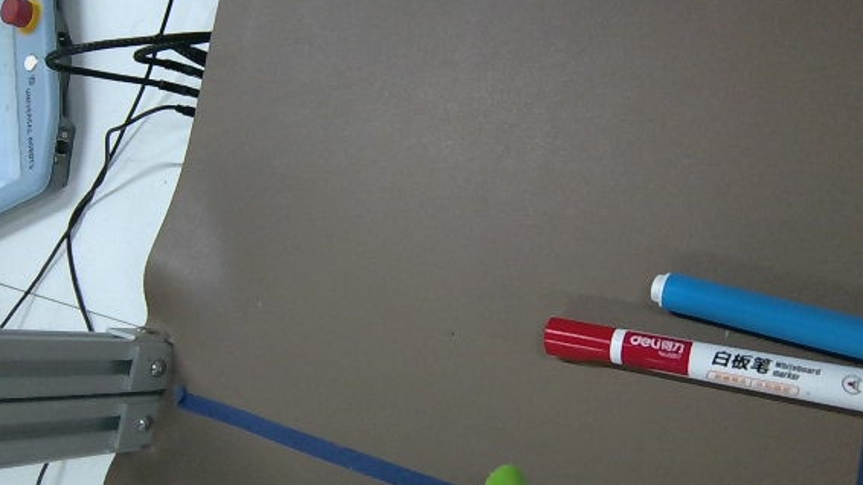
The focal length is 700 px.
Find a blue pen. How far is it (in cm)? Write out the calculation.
Position in the image: (824, 330)
Edges: (810, 347), (819, 309)
Apparent size = sqrt((819 - 810)**2 + (347 - 309)**2) = 39 px
Physical size ~ 1.5 cm
Distance from the camera = focal length * physical size / apparent size = 700 * 1.5 / 39 = 26.9 cm
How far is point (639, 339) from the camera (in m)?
0.294
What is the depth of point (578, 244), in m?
0.325
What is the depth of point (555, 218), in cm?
33.2
